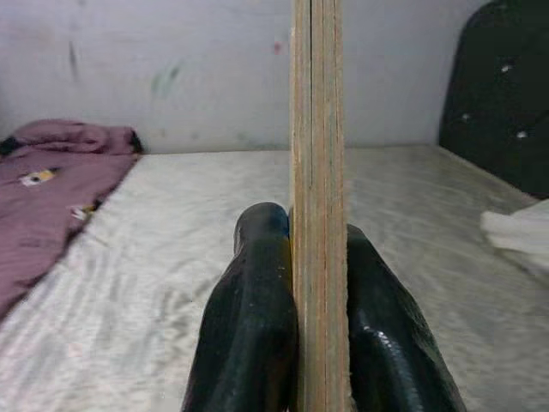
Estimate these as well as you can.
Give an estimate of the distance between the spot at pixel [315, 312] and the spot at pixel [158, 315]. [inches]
24.7 inches
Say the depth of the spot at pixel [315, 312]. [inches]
2.5 inches
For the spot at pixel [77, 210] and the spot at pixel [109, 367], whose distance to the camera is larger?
The spot at pixel [77, 210]
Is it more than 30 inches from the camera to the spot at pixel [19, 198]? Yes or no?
Yes
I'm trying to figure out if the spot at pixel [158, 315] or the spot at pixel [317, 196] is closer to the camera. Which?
The spot at pixel [317, 196]
